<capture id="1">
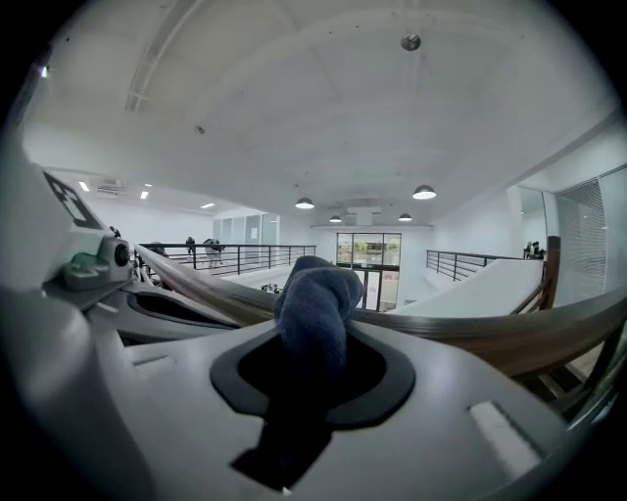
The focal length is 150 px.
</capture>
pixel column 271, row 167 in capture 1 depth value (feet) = 11.6
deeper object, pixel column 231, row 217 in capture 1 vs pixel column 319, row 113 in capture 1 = pixel column 231, row 217 in capture 1
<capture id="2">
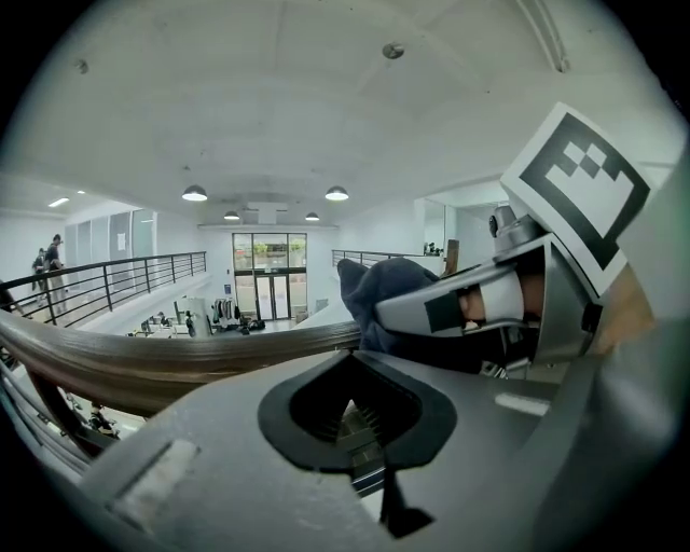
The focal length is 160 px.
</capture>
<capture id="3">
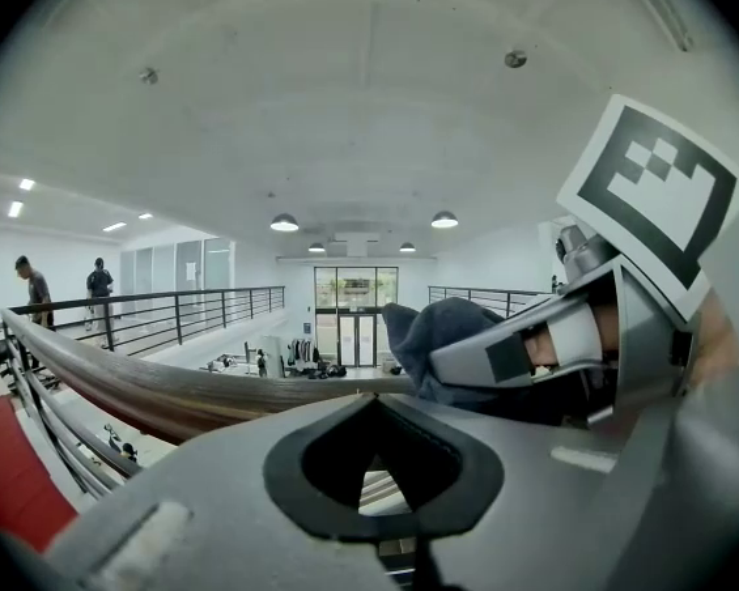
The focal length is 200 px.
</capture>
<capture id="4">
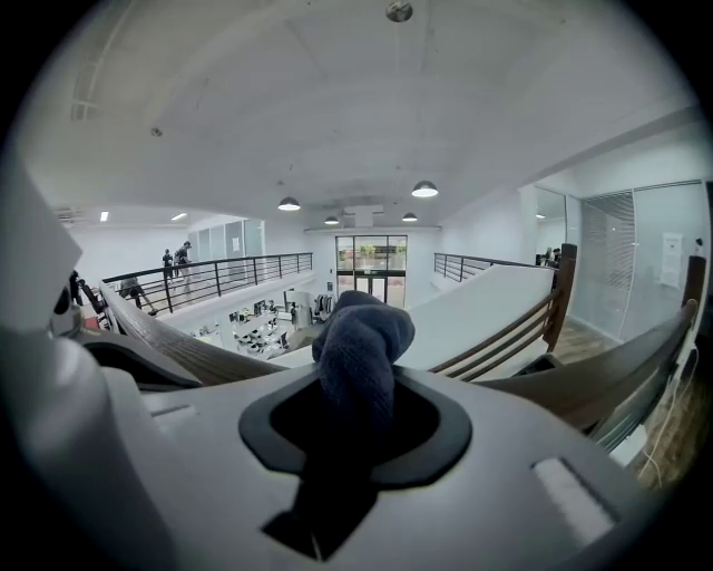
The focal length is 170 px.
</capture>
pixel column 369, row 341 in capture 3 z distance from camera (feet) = 26.9
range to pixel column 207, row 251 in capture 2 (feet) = 18.7
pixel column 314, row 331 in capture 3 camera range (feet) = 25.6
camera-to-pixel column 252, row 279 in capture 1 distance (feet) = 13.2
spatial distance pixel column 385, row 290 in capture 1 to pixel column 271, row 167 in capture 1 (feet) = 24.4
